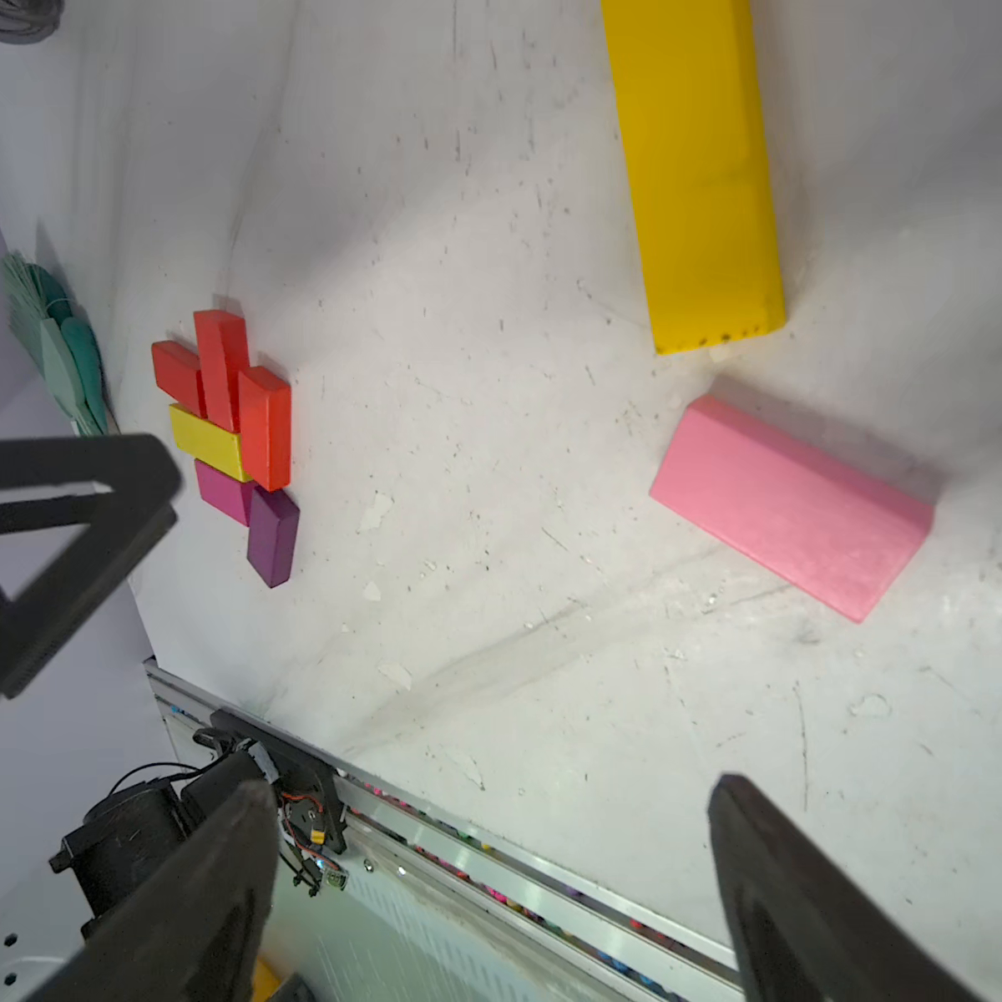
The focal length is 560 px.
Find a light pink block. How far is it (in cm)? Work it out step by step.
Location: (817, 519)
Endpoints: (761, 563), (817, 450)
Size in pixels = √((817 - 761)² + (563 - 450)²) = 126 px
True size ≈ 3.1 cm
Depth = focal length · true size / size in pixels = 560 · 3.1 / 126 = 13.8 cm
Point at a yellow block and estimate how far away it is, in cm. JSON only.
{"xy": [678, 47], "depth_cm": 12.9}
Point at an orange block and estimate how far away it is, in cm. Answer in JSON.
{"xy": [266, 394], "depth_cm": 29.3}
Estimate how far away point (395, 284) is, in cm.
23.0
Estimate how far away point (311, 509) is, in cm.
32.4
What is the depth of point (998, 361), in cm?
12.1
